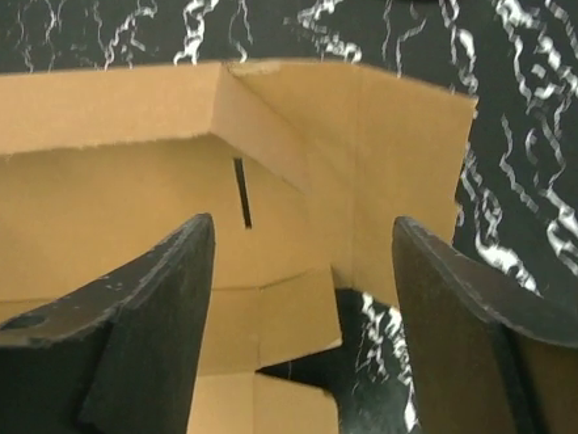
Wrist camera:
The gap between the jaw tips and the cardboard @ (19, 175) is about 214 millimeters.
